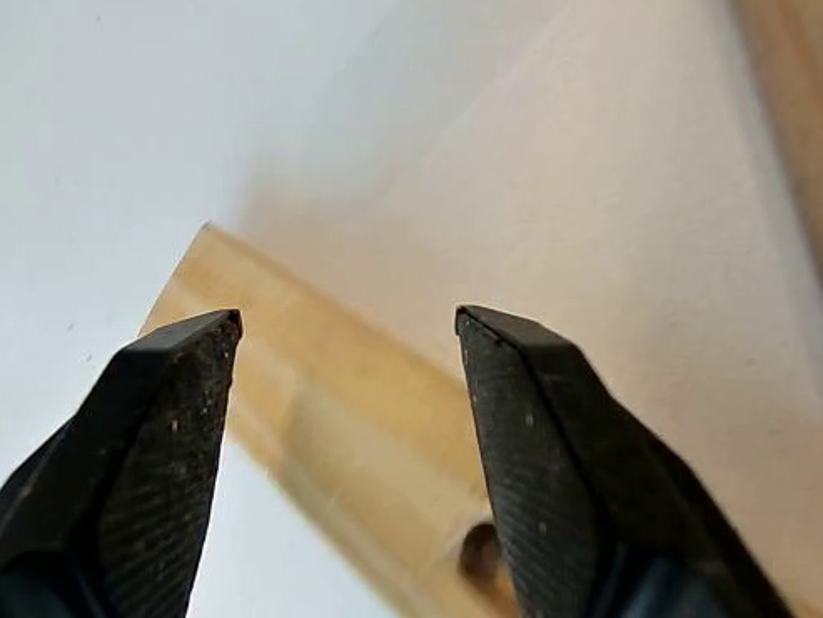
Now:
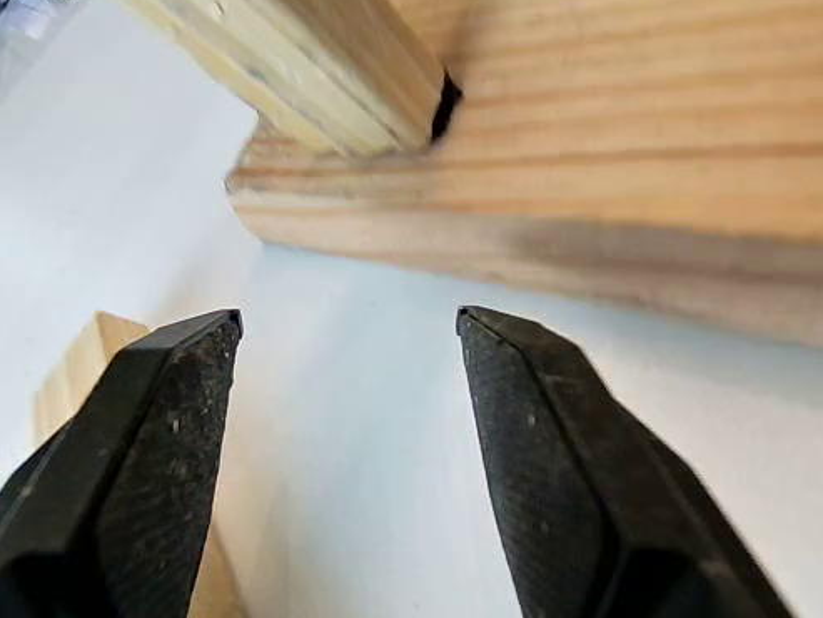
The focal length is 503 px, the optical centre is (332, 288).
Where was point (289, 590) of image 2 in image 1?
hidden
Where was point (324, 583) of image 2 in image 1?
hidden
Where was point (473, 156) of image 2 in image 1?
moved
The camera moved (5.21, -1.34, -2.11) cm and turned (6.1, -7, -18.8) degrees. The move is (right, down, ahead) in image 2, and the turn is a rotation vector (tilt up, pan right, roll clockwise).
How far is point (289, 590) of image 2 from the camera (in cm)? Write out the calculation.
Match in image 1: hidden, so can't triangulate
Depth by eye ≈ 11.4 cm
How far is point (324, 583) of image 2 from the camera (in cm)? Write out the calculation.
Match in image 1: hidden, so can't triangulate
Depth by eye ≈ 11.1 cm
